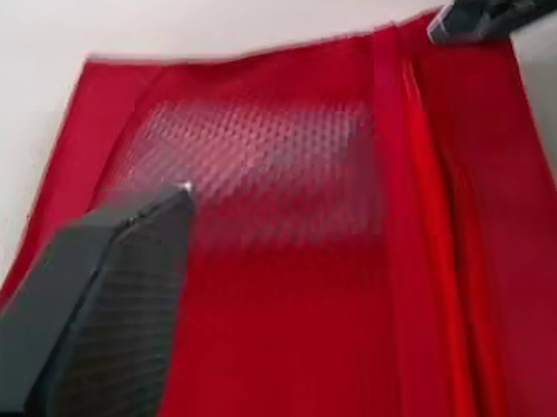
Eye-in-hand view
How far is the spot at 14,311 away from the spot at 293,128?
(A) 29.6 centimeters
(B) 16.8 centimeters
(C) 52.0 centimeters
(D) 9.6 centimeters
B
Depth to the spot at 336,255, please.
(A) 19.3 centimeters
(B) 12.8 centimeters
A
Is the spot at 32,147 in front of the spot at 35,233, as seen from the camera?
(A) Yes
(B) No
B
checking depth order, the spot at 95,117 or the spot at 14,311 nearer the camera?
(A) the spot at 14,311
(B) the spot at 95,117
A
